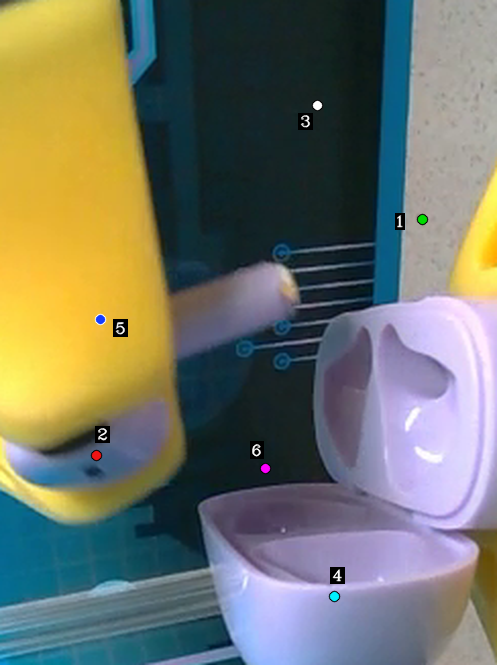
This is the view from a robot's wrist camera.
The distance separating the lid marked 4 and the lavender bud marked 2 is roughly one inch.
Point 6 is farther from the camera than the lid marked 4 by thirty-one inches.
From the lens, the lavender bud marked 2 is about three inches away.
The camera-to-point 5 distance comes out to three inches.
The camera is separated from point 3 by twenty-nine inches.
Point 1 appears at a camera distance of twenty-seven inches.
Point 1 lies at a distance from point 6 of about twelve inches.
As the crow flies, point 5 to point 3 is twenty-eight inches.
